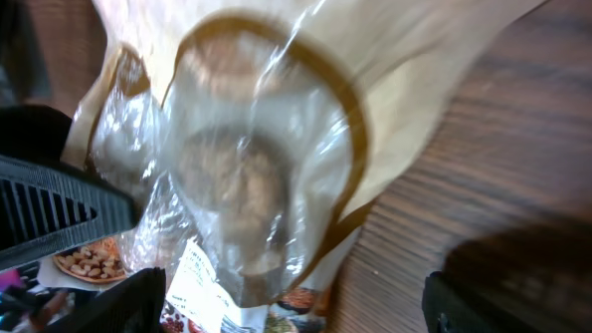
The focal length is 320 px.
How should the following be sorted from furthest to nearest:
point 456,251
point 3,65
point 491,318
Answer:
1. point 3,65
2. point 456,251
3. point 491,318

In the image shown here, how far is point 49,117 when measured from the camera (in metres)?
0.16

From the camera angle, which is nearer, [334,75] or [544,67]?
[544,67]

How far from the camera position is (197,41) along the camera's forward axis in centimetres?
13.3

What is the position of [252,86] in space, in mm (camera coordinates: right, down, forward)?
(-16, -28, 115)

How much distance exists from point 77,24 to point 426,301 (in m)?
0.34

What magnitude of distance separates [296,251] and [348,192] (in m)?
0.03

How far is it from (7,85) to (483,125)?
52.9 cm

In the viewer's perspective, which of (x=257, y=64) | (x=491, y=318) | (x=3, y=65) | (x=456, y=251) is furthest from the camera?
(x=3, y=65)

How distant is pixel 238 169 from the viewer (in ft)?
0.40

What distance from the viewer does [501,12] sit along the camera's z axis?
70 mm

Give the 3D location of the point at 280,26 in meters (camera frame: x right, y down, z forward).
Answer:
(-0.005, -0.047, 0.108)

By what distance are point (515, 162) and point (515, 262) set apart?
2.7cm

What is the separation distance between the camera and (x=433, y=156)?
9.0 cm

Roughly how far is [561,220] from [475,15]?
5.1 centimetres

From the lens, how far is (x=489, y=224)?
8.4 centimetres

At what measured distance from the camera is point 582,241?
0.07 metres

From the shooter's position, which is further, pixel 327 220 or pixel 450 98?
pixel 327 220

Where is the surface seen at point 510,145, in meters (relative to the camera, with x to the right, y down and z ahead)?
(0.051, -0.005, 0.076)

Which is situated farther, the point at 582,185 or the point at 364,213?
the point at 364,213

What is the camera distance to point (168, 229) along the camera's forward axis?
136mm

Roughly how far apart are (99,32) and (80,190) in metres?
0.18

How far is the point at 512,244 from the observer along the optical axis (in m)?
0.08
